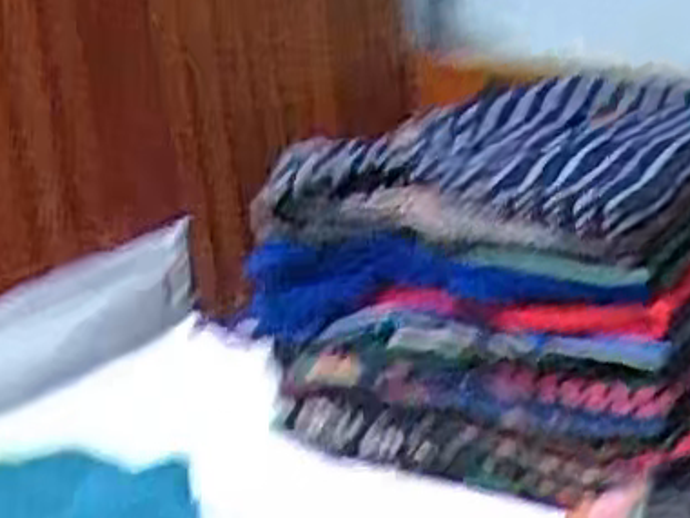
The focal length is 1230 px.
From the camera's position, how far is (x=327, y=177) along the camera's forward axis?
33.04 inches

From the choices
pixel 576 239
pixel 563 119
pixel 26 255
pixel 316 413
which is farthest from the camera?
pixel 26 255

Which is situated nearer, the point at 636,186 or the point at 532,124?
the point at 636,186

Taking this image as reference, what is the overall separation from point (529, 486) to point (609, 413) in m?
0.074

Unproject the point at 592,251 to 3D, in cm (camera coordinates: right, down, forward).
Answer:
(15.0, -0.4, 75.0)

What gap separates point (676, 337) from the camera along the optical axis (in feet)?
2.493

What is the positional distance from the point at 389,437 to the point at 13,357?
0.951ft

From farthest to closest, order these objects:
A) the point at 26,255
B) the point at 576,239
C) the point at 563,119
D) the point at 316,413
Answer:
1. the point at 26,255
2. the point at 563,119
3. the point at 316,413
4. the point at 576,239

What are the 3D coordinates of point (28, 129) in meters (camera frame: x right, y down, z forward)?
(-0.235, -0.096, 0.903)

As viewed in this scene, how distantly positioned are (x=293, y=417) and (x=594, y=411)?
0.735 ft

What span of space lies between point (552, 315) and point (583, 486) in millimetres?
109

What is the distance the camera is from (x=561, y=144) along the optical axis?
879mm

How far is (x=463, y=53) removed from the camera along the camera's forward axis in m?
1.216

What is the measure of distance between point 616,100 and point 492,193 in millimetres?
230

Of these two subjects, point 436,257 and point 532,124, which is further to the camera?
point 532,124

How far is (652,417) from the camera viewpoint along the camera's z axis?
2.496ft

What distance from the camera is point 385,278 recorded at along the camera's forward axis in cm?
84.0

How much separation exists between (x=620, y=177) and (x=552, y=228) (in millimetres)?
74

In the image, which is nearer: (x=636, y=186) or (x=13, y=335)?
(x=636, y=186)

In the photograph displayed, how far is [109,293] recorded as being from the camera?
92.9cm

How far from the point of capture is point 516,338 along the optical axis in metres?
0.793

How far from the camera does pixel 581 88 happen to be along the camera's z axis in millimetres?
1023

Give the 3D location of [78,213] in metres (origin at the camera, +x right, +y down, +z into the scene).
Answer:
(-0.230, -0.039, 1.051)
